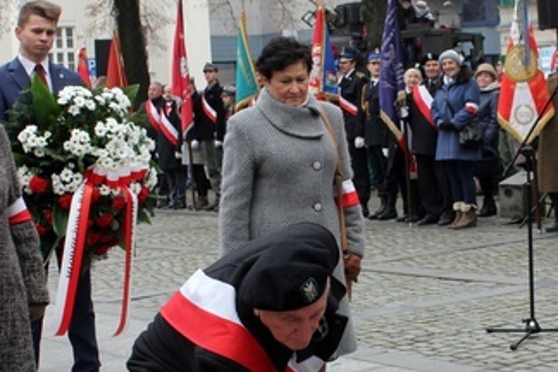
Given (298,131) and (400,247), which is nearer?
(298,131)

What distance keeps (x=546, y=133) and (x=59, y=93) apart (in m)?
9.07

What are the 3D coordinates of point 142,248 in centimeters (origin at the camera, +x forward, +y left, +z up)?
(1703, 155, -72)

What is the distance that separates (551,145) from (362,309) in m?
5.32

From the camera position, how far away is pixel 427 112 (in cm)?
1788

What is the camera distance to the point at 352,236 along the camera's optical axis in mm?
6672

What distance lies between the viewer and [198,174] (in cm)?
2384

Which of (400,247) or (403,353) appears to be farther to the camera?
(400,247)

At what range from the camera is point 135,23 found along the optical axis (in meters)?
28.9

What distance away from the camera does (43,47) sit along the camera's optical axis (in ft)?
25.5

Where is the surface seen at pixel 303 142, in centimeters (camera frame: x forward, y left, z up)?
(634, -11, 19)

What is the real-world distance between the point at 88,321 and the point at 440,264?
20.7 feet

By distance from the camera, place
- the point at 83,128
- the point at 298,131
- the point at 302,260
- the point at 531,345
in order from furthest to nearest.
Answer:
the point at 531,345, the point at 83,128, the point at 298,131, the point at 302,260

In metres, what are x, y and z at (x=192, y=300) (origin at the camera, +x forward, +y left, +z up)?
(4.48, 0.26, -0.35)

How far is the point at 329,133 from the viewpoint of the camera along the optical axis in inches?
256

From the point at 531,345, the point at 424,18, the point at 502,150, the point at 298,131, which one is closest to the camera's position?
the point at 298,131

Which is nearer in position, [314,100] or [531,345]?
[314,100]

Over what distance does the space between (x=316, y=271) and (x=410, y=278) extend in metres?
8.99

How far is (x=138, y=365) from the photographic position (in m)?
4.65

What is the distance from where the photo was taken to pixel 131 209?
785 centimetres

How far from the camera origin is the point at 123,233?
788cm

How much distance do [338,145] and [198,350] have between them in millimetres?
2497

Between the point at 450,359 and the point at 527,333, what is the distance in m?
0.79
